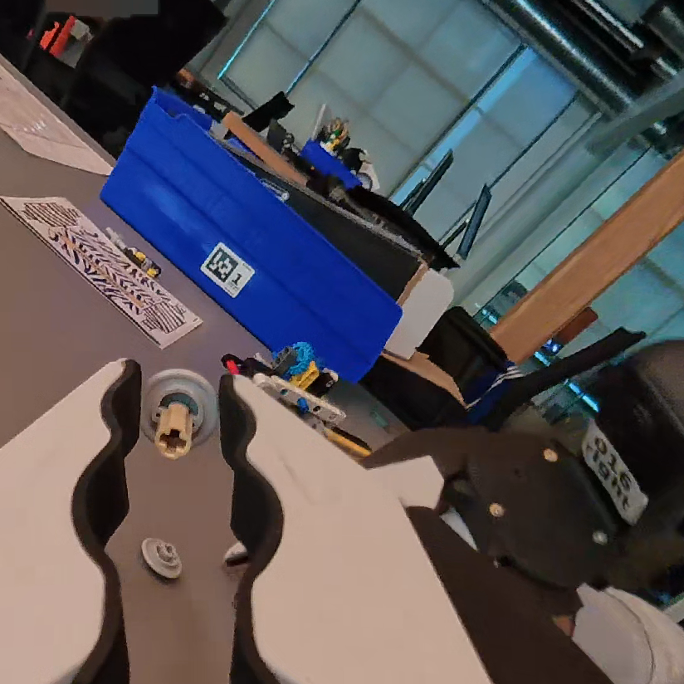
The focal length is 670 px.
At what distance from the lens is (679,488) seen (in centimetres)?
26.1

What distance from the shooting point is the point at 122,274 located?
0.473 metres

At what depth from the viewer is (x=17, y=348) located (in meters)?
0.285

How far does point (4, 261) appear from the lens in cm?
34.5

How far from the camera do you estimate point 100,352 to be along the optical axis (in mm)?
348

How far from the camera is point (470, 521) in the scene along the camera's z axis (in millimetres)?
296

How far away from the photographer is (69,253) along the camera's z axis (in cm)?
42.4

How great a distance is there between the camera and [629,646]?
0.349 m

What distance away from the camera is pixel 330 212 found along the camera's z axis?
2.049ft
